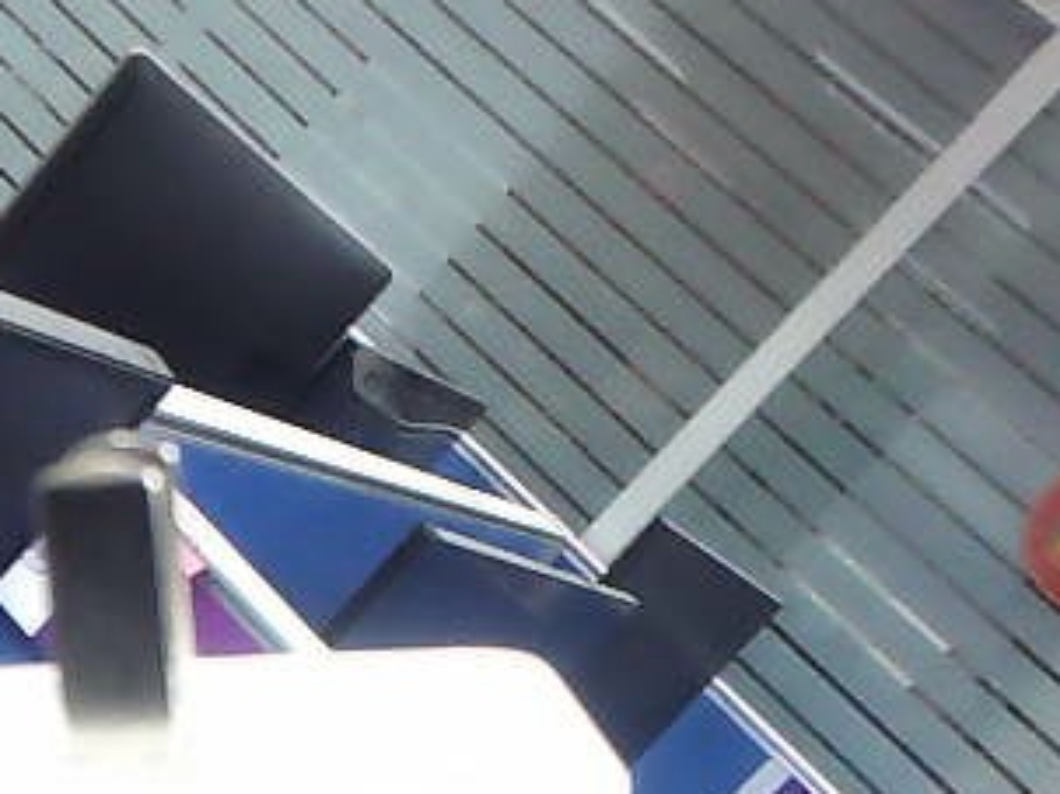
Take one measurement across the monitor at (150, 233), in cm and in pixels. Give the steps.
Physical span ≈ 28.0 cm
Endpoints: (51, 155), (318, 365)
Apparent span = √((318 - 51)² + (365 - 155)²) = 340 px
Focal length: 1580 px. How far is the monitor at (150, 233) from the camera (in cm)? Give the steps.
Distance from the camera = focal length × physical span / apparent span = 1580 × 28.0 / 340 = 130.1 cm
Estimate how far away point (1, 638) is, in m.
0.77
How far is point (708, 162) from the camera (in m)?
1.78
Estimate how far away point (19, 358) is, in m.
0.47
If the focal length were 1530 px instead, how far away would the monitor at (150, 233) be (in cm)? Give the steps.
Distance from the camera = focal length × physical span / apparent span = 1530 × 28.0 / 340 = 126.0 cm
